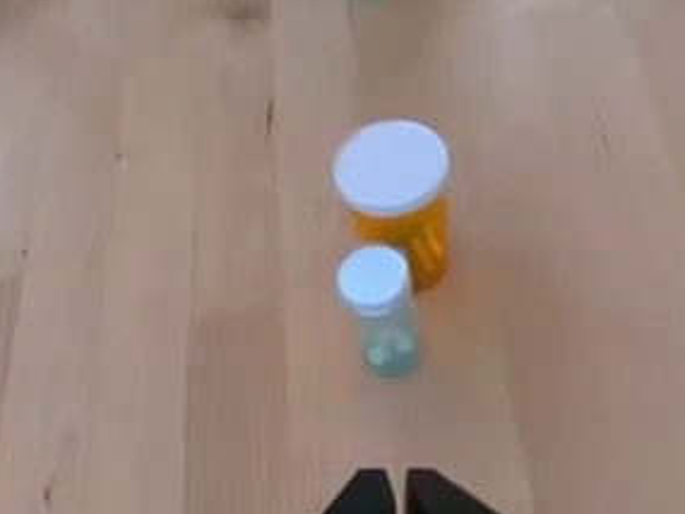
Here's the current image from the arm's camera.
**Question:** What's the grasp width for the white cap at (x=395, y=154)?
Options: 1.8 inches | 3.7 inches
**Answer:** 1.8 inches

